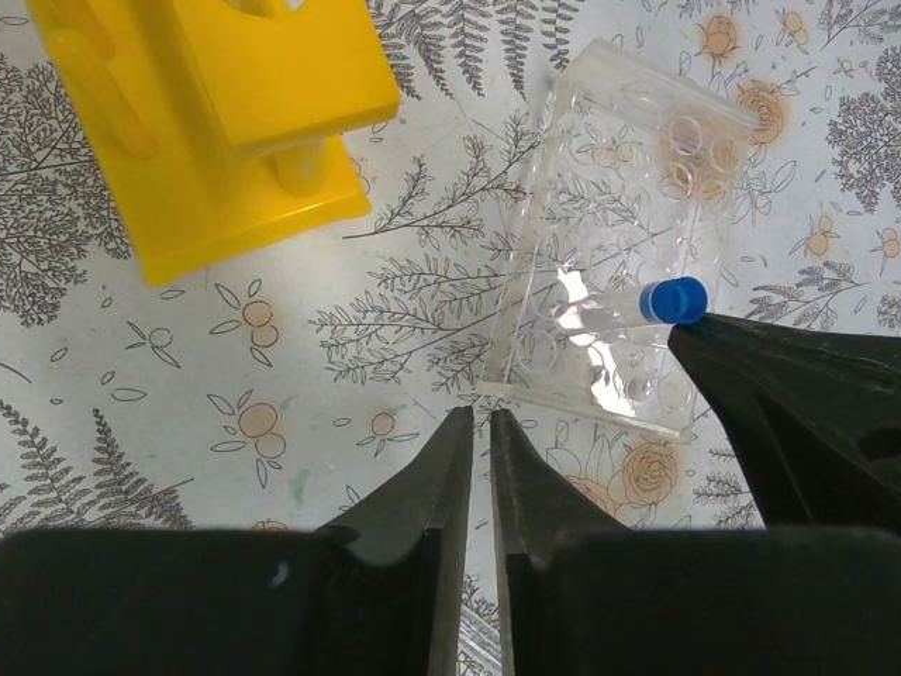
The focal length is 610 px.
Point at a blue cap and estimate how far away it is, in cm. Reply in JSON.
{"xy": [673, 302], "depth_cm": 16.2}
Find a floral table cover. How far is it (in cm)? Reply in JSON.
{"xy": [217, 400], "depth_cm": 20.5}
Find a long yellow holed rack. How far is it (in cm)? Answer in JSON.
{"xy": [221, 88], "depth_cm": 12.2}
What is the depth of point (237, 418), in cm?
20.6
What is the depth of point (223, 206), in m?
0.19
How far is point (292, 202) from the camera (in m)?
0.20
